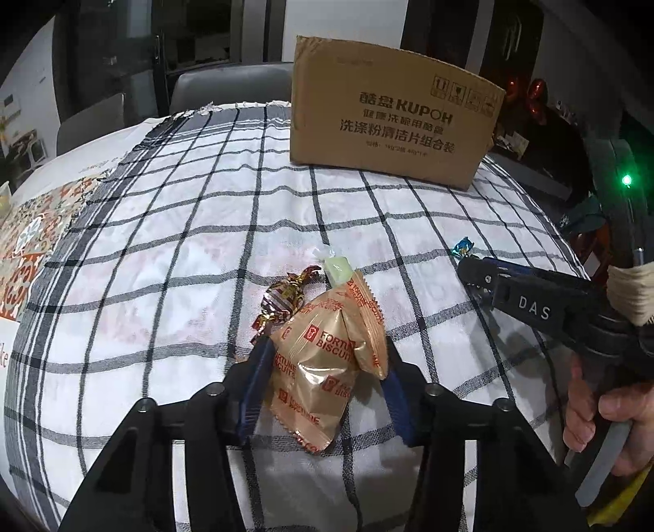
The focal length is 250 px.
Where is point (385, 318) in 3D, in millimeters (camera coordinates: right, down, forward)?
(39, 25, 156)

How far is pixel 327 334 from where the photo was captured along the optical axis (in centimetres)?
10.5

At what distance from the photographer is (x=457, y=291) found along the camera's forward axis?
0.176 metres

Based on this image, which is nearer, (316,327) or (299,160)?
(316,327)

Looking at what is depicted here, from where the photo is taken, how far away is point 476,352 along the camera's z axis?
144 millimetres

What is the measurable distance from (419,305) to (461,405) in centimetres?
10.1

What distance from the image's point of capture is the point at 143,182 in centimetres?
23.9

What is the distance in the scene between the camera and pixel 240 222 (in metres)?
0.199

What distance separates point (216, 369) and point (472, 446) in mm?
157

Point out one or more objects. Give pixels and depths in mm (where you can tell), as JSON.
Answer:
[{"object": "patterned mat", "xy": [25, 246]}, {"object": "brown striped candy", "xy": [282, 301], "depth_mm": 141}, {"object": "pale green candy", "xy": [337, 270], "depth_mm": 164}, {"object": "checked tablecloth", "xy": [184, 246], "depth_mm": 178}]

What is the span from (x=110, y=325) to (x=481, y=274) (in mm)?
266

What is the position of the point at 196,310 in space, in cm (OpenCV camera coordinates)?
(-8.2, 2.1, 14.5)

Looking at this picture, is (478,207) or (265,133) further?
(265,133)

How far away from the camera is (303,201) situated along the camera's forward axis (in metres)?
0.225

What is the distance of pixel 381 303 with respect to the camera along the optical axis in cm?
16.3

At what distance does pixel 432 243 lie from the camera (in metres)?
0.207

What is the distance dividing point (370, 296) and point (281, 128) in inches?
14.22

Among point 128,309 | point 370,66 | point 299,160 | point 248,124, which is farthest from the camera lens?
point 248,124
